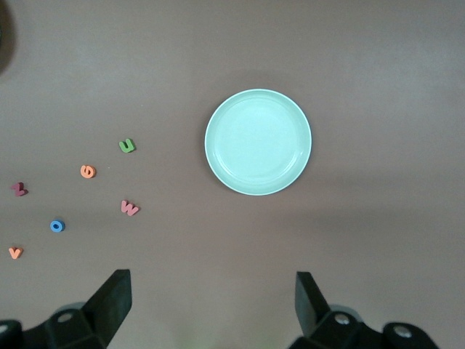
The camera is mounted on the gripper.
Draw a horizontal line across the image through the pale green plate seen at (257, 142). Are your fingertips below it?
yes

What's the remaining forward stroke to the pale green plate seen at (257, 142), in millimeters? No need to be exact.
391 millimetres

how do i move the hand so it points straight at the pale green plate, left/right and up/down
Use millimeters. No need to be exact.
59 millimetres to the right, then 78 millimetres up

